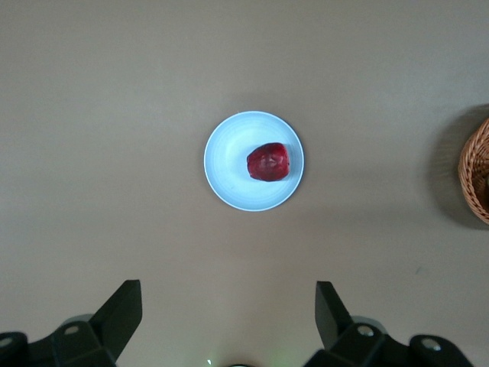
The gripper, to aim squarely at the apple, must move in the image up.
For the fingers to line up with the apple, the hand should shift 4.8 centimeters right.
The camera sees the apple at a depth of 54.1 centimeters.
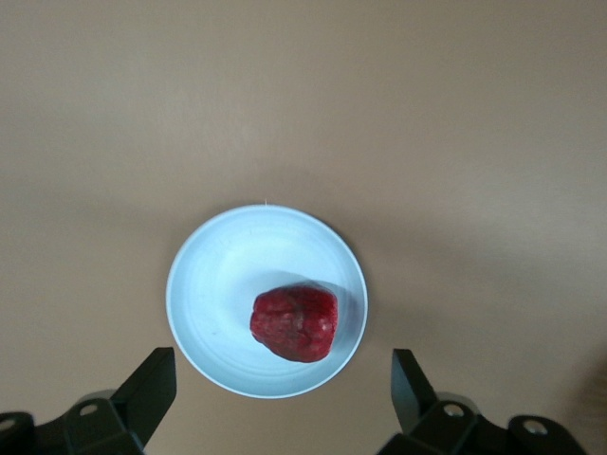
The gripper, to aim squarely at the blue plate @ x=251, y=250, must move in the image up.
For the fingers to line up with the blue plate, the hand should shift 4.5 centimeters left.
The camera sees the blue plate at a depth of 37.3 centimeters.
